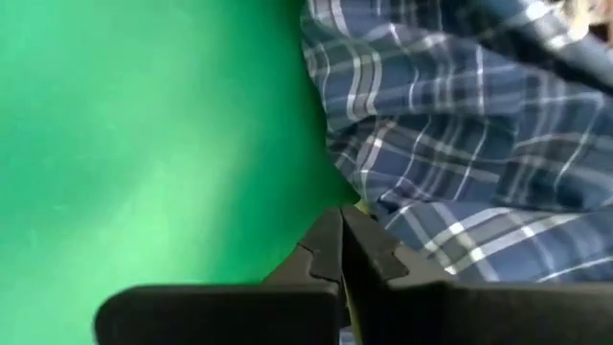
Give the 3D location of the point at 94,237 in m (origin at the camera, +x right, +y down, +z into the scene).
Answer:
(-0.126, 0.039, 0.185)

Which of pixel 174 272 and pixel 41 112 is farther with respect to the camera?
pixel 174 272

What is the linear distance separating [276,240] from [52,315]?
0.15 meters

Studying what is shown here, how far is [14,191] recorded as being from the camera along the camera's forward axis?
0.16 m

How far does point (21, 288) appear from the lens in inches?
6.51

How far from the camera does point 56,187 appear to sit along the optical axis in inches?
6.76

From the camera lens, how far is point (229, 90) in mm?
234

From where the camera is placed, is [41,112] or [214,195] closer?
[41,112]

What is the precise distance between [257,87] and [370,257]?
206 mm

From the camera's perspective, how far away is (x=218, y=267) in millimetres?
237

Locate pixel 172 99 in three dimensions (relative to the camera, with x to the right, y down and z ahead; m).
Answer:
(-0.089, -0.049, 0.208)

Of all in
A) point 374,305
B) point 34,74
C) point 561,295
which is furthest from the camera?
point 34,74

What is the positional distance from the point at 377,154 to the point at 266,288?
0.20 m

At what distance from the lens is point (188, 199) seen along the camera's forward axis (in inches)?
8.65

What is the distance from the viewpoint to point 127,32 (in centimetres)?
18.9

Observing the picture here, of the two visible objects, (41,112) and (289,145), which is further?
(289,145)

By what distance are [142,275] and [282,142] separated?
0.14m

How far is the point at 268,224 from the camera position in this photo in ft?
0.86

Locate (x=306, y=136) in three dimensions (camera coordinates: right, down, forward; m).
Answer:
(0.001, -0.033, 0.285)

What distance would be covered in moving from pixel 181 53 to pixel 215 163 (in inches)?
3.09

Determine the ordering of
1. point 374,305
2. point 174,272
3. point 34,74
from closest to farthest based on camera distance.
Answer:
point 374,305
point 34,74
point 174,272

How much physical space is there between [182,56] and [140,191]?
0.09 m

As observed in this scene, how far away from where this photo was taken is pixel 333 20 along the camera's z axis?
208mm
